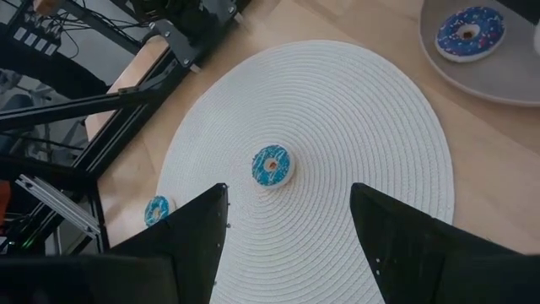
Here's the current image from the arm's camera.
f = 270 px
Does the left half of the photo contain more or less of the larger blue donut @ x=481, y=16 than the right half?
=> less
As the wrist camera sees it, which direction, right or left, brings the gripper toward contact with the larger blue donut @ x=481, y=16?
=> right
